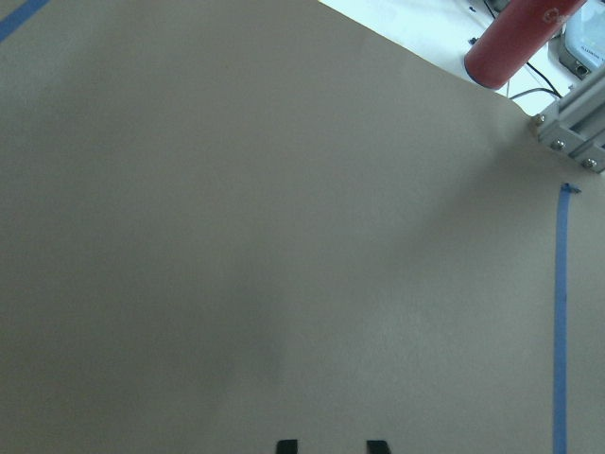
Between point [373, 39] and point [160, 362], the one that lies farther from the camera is point [373, 39].
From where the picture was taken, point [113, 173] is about 244 mm away.
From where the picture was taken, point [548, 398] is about 269 mm away.
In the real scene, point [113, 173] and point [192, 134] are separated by 54 mm, point to point.
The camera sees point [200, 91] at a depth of 289 mm.
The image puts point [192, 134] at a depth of 272 mm.
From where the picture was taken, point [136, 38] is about 291 mm away.
